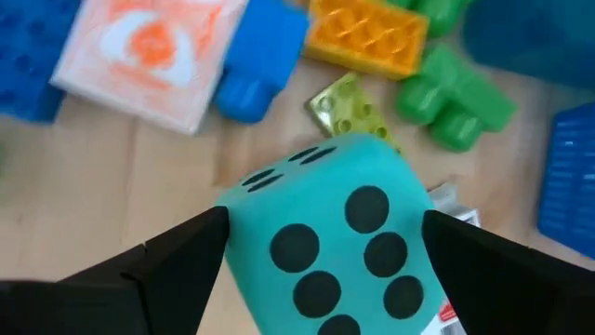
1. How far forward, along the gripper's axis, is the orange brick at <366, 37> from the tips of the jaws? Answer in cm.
8.3 centimeters.
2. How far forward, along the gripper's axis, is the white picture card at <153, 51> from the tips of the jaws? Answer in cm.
5.8 centimeters.
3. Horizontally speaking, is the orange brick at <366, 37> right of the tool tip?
Yes.
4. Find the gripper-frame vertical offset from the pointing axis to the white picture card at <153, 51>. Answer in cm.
5.8 centimeters up.
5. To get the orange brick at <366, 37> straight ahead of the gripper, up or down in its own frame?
Up.
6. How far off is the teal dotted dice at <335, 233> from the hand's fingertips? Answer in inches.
0.3 inches.
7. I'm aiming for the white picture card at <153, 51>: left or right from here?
Left.
